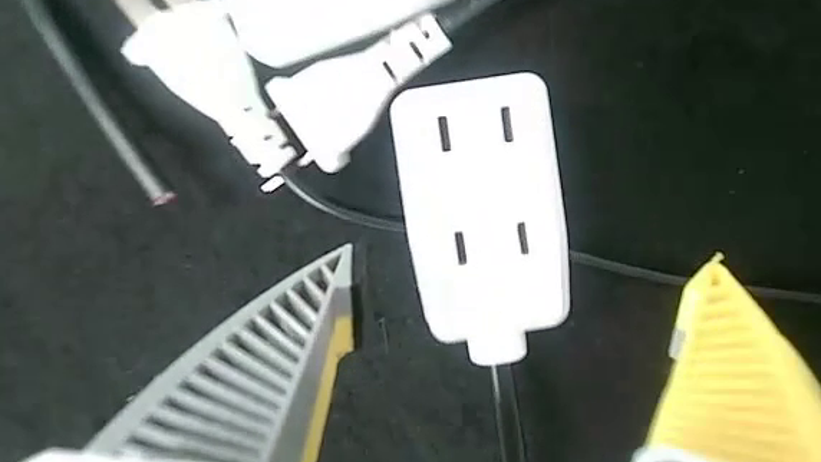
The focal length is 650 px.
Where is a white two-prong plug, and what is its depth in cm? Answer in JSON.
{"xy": [185, 45], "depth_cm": 14.0}
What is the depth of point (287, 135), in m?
0.15
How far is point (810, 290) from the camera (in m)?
0.14
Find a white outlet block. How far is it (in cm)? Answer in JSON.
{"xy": [482, 205], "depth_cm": 12.3}
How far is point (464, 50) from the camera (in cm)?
15.0
